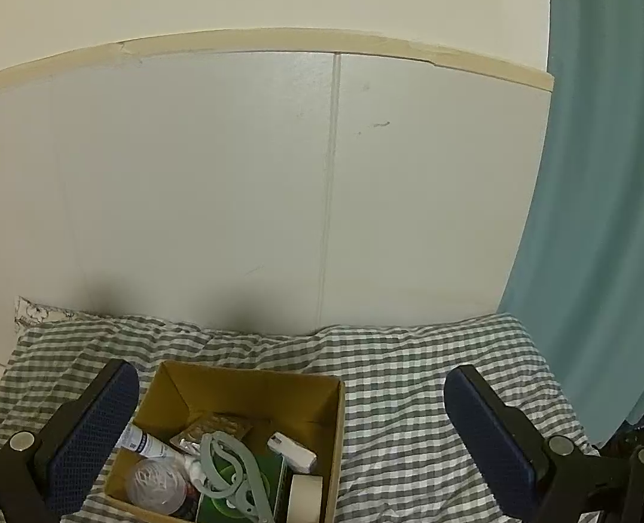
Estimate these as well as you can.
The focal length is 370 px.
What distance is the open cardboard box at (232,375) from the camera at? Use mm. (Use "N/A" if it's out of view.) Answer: 429mm.
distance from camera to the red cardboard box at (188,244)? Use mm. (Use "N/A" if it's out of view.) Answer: N/A
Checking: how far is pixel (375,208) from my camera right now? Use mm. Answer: 557mm.
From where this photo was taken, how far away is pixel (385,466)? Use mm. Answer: 402mm.
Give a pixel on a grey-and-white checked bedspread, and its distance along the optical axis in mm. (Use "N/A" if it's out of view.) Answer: (412,454), 414mm
